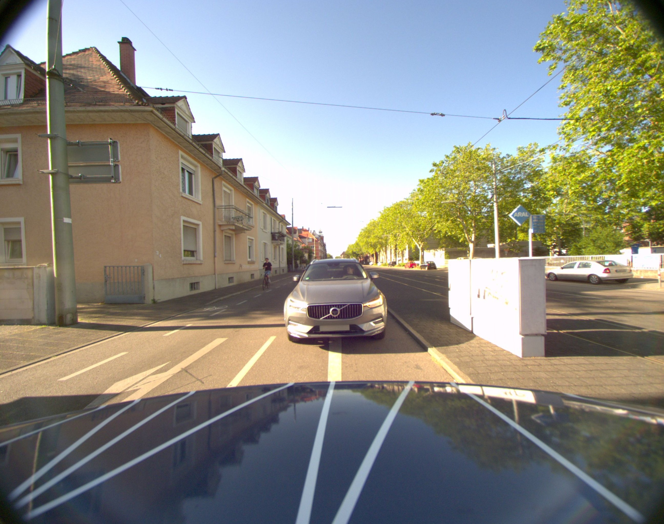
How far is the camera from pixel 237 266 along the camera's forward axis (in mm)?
17326

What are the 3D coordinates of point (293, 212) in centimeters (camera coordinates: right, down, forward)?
(-661, -860, 3863)

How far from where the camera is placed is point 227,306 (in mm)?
9806

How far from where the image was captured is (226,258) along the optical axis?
52.4ft

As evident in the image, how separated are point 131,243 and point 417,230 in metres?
40.7

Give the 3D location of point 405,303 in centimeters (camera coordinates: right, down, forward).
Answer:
(257, 139, 834)

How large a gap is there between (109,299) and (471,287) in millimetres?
11985

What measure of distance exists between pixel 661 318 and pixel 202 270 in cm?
1673

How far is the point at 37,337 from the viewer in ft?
17.7

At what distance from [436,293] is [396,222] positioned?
127 feet

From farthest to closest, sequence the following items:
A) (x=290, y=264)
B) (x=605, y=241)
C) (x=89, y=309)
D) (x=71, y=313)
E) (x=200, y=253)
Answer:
(x=290, y=264) > (x=605, y=241) > (x=200, y=253) > (x=89, y=309) > (x=71, y=313)

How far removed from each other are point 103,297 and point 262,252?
48.4 feet

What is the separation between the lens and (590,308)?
6.88 m

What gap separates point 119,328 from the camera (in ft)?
20.9

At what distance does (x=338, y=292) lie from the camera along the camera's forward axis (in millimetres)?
4571

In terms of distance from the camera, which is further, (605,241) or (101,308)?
(605,241)

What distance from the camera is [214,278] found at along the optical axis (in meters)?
13.9

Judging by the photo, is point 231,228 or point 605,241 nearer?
point 231,228

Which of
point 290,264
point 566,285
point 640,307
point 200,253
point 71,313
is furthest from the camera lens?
point 290,264

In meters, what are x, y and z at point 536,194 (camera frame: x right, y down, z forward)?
(21.35, -7.36, 24.45)

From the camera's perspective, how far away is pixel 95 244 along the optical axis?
922 cm

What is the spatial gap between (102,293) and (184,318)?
4.45 m

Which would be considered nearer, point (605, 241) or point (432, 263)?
point (605, 241)
